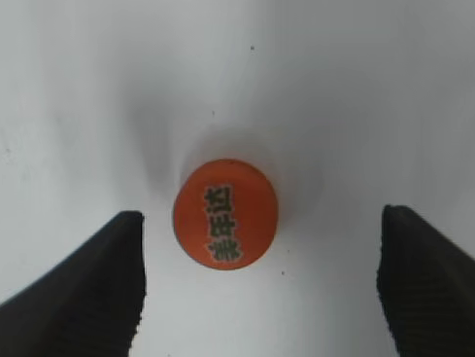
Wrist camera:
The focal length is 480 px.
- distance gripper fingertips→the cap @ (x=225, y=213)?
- 1.3 cm
